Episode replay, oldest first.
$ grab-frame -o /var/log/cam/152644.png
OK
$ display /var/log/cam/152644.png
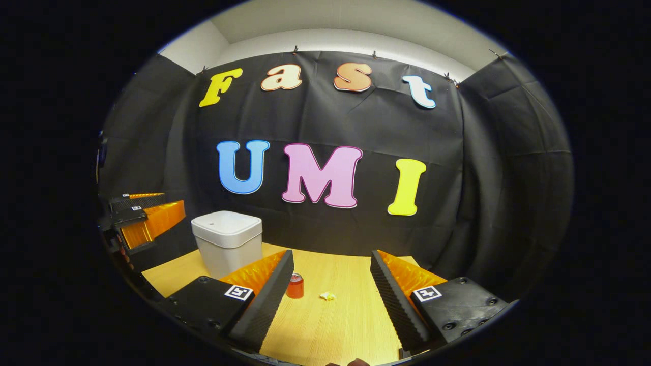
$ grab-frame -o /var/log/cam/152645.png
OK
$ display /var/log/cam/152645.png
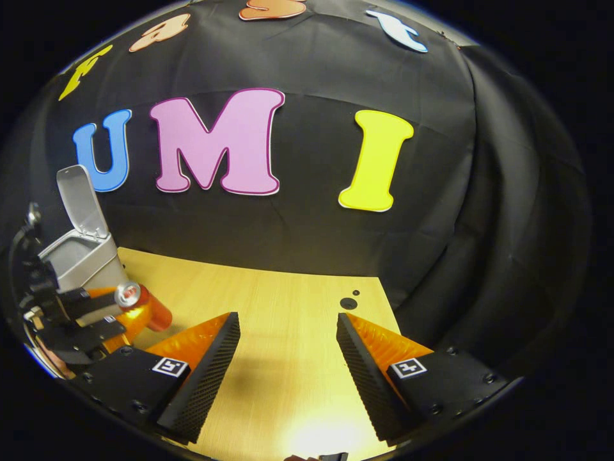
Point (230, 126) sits 33 cm from the camera.
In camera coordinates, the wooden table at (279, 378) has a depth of 28 cm.
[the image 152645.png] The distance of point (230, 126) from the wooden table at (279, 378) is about 55 cm.
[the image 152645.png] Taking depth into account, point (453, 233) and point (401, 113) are 38 cm apart.
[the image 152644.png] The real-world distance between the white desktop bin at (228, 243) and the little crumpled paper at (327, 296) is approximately 36 cm.
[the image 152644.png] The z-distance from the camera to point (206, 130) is 66 cm.
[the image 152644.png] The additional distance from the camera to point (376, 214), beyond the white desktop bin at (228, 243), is 37 cm.
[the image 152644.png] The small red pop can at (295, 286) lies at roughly 38 cm from the camera.
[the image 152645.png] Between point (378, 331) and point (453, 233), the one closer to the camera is point (378, 331).
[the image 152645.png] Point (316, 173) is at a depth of 40 cm.
